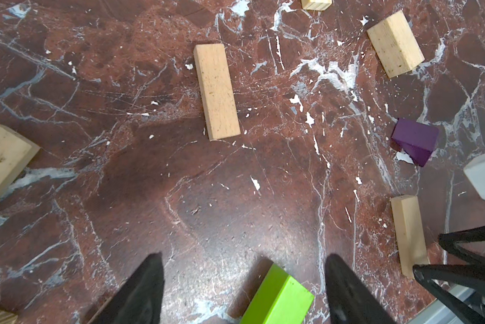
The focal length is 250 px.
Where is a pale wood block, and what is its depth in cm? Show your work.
Pixel: (390, 35)
Edges: (383, 20), (408, 71)
Span in pixels = √((408 - 383)² + (71 - 20)²) = 57 px
Physical span ≈ 6.0 cm
Depth = focal length · physical span / span in pixels = 250 · 6.0 / 57 = 26.3 cm
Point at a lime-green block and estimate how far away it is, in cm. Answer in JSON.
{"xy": [270, 323], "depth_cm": 19.0}
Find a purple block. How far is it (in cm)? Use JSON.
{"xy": [416, 136], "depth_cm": 28.9}
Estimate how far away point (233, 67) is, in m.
0.24
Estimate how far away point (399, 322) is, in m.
0.27
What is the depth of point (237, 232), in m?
0.22
